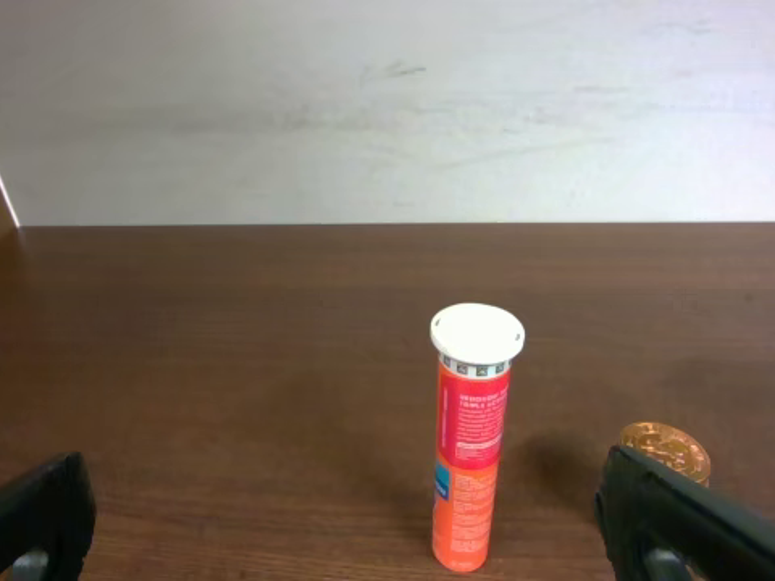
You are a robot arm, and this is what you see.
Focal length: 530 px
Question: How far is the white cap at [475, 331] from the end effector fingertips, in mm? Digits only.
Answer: 105

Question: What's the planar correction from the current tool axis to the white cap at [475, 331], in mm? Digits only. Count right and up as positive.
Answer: [45, -23]

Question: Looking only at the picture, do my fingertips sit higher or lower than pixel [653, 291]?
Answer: lower

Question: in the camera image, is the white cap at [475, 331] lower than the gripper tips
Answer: no

